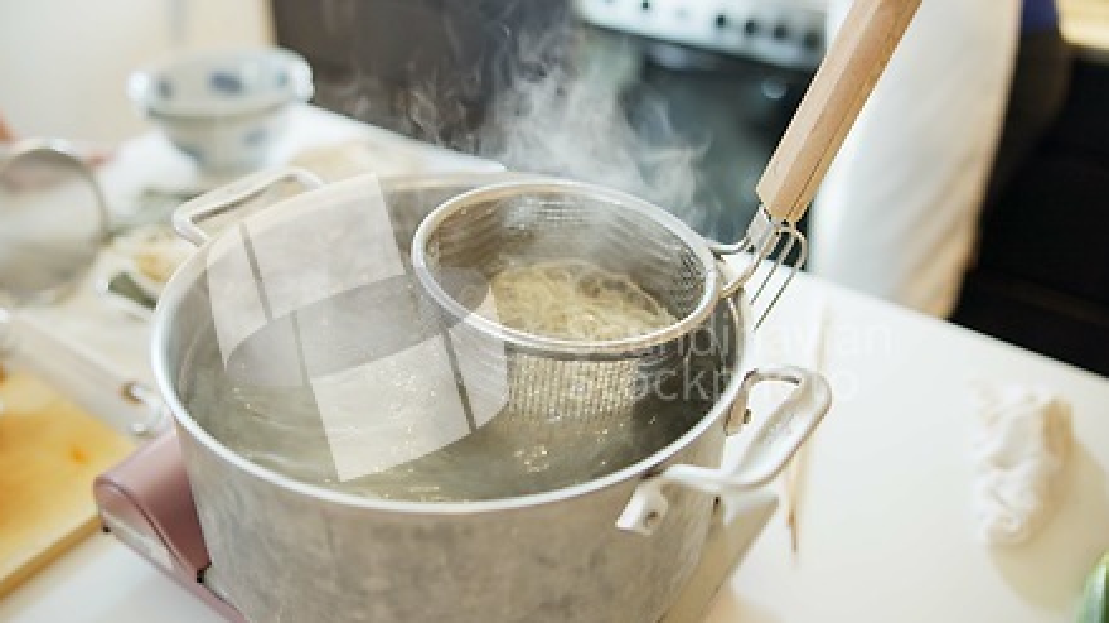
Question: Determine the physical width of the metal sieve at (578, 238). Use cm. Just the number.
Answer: 15.8

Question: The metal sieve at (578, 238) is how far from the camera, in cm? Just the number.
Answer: 58.1

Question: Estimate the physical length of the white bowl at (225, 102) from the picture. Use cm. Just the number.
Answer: 14.5

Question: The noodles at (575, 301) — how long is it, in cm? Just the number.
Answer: 9.6

